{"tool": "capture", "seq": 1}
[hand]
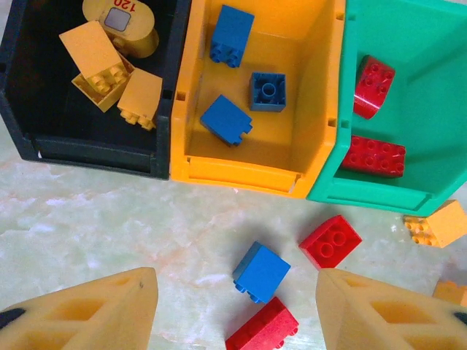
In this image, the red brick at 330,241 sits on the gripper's right.
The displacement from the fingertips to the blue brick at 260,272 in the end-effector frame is 0.8 inches right, 4.7 inches down and 4.1 inches forward.
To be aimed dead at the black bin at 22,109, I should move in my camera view up.
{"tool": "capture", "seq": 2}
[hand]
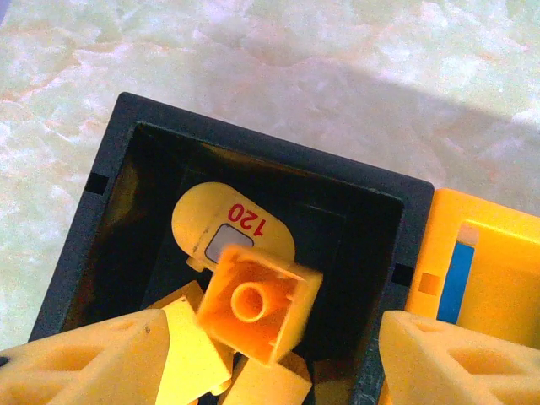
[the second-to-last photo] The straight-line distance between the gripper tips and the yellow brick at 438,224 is 10.2 inches.
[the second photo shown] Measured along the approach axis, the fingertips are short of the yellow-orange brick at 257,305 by 1.0 inches.
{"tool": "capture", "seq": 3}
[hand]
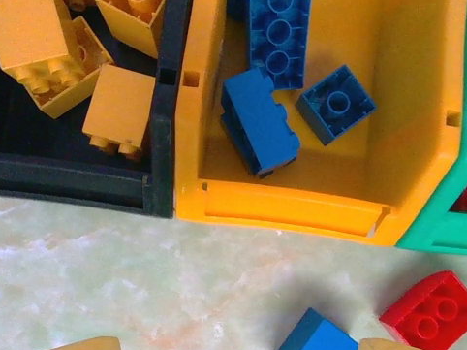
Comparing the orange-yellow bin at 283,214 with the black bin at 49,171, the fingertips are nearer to the orange-yellow bin.
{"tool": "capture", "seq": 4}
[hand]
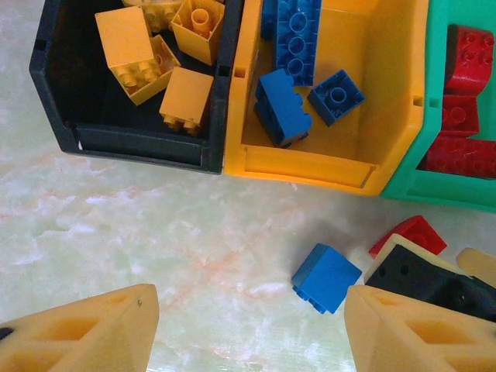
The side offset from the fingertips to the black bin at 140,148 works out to 3.2 inches left.
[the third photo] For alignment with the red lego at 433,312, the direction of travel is right.
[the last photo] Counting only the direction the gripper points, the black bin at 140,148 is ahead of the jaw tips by 5.4 inches.
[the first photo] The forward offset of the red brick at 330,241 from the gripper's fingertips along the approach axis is 5.3 inches.
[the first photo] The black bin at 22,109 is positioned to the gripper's left.
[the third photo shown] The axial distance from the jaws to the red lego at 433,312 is 3.8 inches.
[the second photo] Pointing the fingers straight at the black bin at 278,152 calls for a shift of 0.0 inches right and 1.2 inches up.
